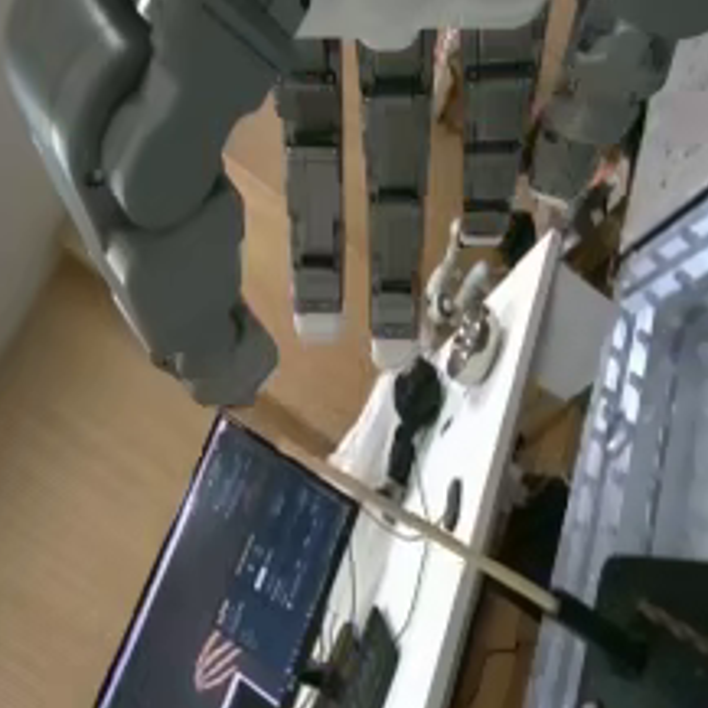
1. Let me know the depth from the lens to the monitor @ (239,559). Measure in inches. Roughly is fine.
34 inches
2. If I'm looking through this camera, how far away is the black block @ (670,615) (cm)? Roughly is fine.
19 centimeters
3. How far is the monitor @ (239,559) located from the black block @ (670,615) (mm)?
805 millimeters
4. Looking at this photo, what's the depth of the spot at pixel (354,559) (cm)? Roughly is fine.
111 centimeters
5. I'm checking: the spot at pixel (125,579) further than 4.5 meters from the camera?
no
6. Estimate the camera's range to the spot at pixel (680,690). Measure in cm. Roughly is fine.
17 centimeters
